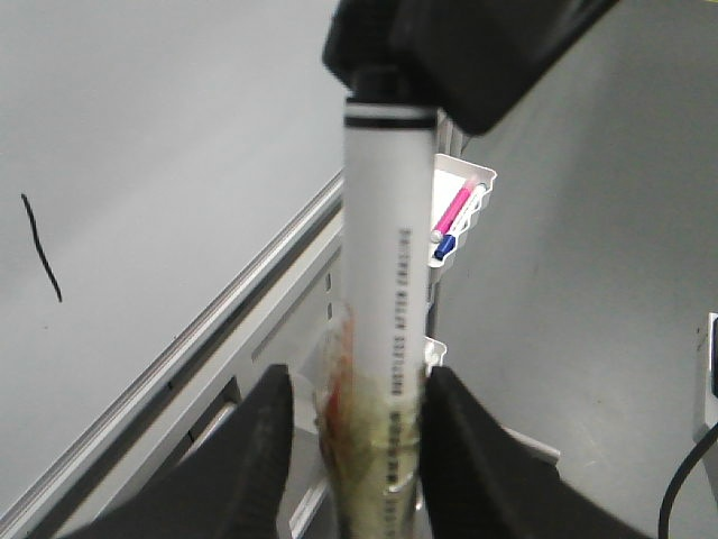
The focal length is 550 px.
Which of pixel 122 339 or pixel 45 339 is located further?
pixel 122 339

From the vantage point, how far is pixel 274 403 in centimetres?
9.3

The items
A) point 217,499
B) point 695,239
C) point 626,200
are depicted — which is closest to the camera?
point 217,499

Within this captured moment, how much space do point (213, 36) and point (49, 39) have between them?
0.09 meters

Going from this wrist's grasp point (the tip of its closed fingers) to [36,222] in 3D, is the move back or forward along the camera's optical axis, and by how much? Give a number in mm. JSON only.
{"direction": "forward", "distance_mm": 106}

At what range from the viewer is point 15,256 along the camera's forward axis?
8.60 inches

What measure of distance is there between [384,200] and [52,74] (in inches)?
7.22

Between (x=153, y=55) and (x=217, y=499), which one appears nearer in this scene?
(x=217, y=499)

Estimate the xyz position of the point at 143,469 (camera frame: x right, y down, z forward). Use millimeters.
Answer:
(-131, 135, 338)

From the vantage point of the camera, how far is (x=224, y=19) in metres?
0.29

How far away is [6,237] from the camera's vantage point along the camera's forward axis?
21.3 cm

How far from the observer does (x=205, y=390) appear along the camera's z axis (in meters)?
0.38

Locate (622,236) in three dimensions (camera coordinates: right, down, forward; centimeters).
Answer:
(79.7, -3.3, 169.4)

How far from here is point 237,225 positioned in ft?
1.16

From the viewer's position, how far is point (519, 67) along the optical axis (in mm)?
76

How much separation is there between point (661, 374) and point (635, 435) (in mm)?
194

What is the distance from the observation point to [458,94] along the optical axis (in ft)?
0.25

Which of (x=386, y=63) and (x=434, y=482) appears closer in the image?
(x=386, y=63)

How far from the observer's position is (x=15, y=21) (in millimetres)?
191

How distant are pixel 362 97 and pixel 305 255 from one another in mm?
391

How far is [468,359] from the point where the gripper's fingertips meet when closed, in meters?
1.30

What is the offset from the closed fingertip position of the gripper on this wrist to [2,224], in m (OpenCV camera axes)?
(-0.134, -0.042, 0.093)

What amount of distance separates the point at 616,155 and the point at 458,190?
156.6cm

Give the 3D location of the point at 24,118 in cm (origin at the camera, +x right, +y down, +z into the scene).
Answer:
(-12.3, -4.7, 20.5)

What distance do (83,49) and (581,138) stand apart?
84.22 inches

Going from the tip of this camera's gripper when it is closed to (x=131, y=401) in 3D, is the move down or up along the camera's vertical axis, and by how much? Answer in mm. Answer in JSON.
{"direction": "down", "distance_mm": 52}

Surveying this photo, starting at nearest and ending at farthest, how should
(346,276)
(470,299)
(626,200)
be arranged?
1. (346,276)
2. (470,299)
3. (626,200)
